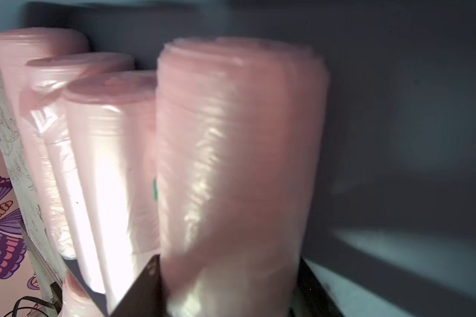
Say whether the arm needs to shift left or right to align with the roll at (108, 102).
left
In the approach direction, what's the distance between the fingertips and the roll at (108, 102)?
approx. 12 mm
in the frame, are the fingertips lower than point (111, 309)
no
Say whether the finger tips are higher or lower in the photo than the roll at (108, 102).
lower
